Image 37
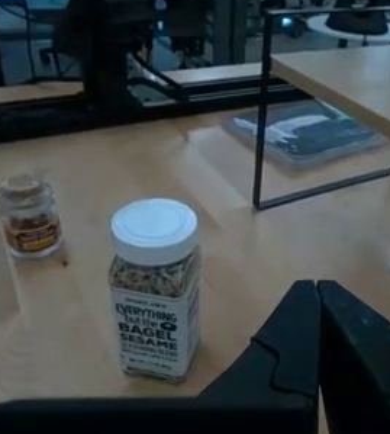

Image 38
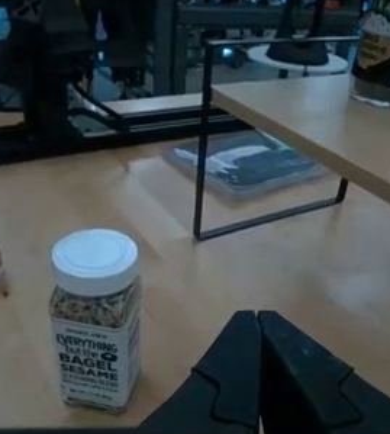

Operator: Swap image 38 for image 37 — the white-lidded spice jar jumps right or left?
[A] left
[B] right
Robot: [B]
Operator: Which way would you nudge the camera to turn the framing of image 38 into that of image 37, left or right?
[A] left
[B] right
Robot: [A]
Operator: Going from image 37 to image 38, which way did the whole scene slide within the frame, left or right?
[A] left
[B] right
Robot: [A]
